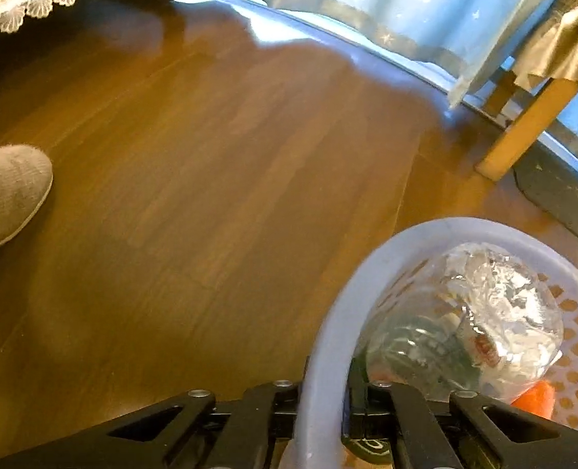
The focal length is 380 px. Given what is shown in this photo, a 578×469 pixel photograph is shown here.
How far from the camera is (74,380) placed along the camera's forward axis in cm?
24.1

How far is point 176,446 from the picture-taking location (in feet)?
0.202

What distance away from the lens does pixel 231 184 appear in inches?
16.08

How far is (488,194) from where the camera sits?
59.5 cm

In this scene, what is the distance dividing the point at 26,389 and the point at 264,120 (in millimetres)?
425

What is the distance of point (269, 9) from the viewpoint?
2.775 feet

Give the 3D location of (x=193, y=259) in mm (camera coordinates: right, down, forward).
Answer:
(-86, 21, 335)

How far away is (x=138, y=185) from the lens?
14.52 inches

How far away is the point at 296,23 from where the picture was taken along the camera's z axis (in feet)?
2.749

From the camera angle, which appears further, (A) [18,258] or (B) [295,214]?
(B) [295,214]

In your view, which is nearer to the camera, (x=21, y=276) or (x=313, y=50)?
(x=21, y=276)

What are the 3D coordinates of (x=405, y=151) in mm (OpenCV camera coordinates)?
(182, -137, 579)

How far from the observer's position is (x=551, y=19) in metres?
0.499

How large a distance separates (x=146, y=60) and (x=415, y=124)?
1.603 ft

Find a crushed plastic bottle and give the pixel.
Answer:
(465,325)

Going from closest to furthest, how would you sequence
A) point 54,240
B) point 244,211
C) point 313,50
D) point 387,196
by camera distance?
point 54,240
point 244,211
point 387,196
point 313,50

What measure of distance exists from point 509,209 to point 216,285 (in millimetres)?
532

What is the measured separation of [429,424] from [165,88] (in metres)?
0.535
